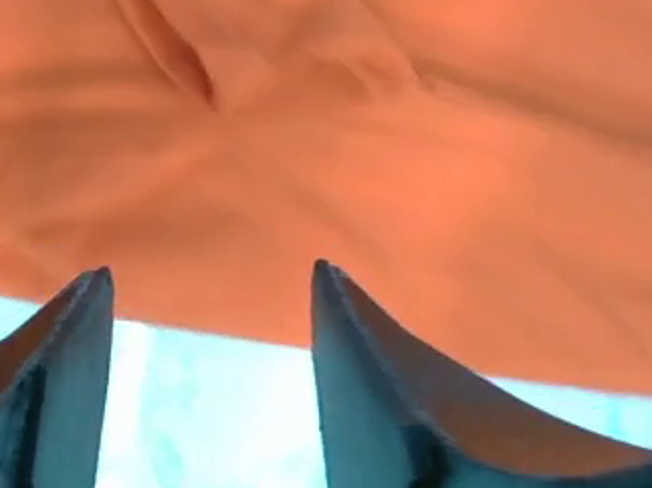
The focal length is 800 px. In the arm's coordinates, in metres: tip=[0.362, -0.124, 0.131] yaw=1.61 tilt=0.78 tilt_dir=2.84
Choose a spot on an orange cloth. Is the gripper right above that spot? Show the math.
Orange cloth: at (136, 1)
Where the gripper would land: (97, 188)
Gap right in the picture: about 0.013 m
Gap up in the picture: about 0.061 m
Picture right, in the arm's axes = (cos(yaw), sin(yaw)) = (cos(1.61), sin(1.61)) = (-0.039, 0.999)
Picture up, in the arm's axes = (-sin(yaw), cos(yaw)) = (-0.999, -0.039)
Move = gap right * picture right + gap up * picture up = 0.013 * (-0.039, 0.999) + 0.061 * (-0.999, -0.039) = (-0.061, 0.011) m
New position = tip + move = (0.362, -0.124) + (-0.061, 0.011) = (0.301, -0.113) m
Length of the move = sqrt((-0.061)^2 + 0.011^2) = 0.062 m
Lined up (within 0.02 m)? 0.062 >= 0.02, so no
